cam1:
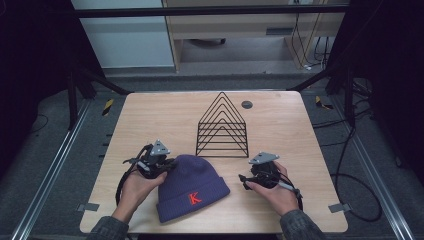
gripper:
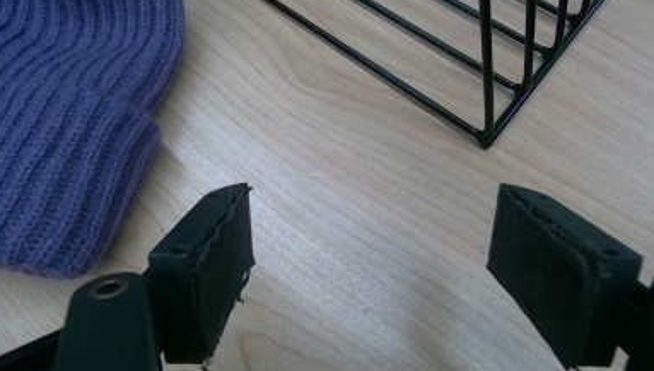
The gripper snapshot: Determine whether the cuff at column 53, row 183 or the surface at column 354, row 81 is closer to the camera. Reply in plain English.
The closer one is the cuff at column 53, row 183.

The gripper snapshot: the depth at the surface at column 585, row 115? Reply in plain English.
The surface at column 585, row 115 sits about 161 mm away.

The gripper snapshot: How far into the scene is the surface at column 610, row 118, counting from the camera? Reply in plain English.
160 mm, roughly.

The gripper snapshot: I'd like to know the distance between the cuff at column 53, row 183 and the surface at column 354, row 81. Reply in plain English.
Close to 120 mm.

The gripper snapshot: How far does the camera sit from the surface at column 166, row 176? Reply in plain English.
146 mm, roughly.

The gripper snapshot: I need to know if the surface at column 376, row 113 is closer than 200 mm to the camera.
yes

